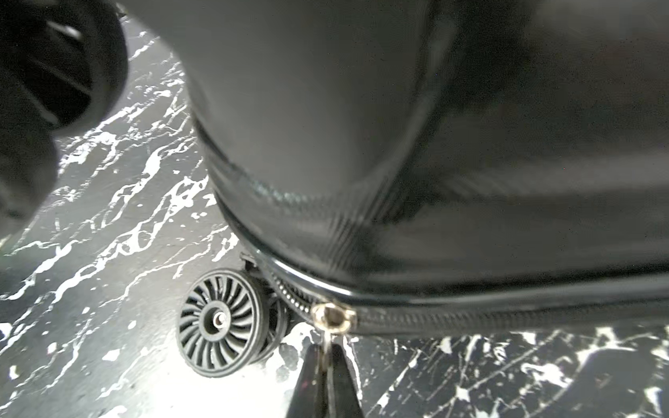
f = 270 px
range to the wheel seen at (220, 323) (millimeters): 160
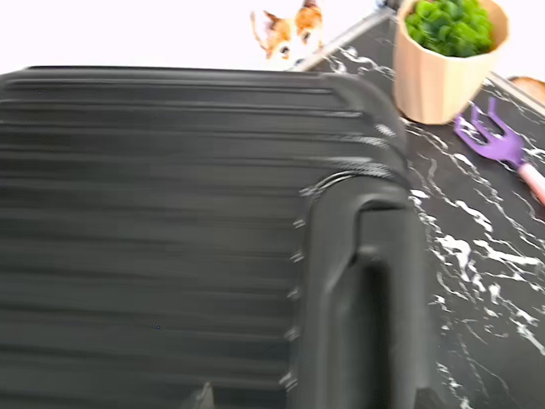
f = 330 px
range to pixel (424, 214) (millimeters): 413
